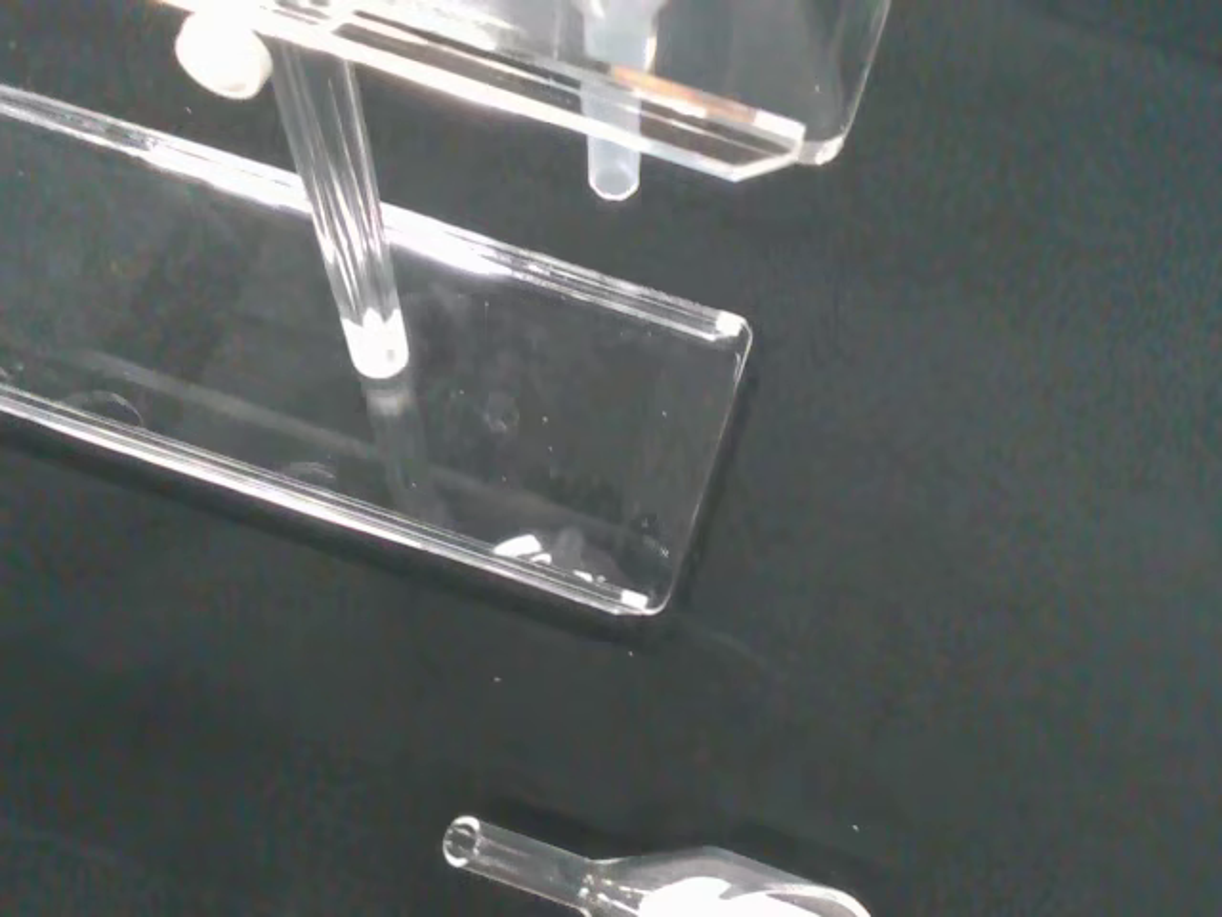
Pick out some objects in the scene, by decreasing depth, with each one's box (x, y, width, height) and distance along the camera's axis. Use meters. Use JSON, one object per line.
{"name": "clear acrylic rack", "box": [0, 0, 886, 617], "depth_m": 0.338}
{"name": "clear glass flask", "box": [443, 816, 426, 101], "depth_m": 0.276}
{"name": "translucent plastic tube", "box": [577, 0, 89, 201], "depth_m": 0.158}

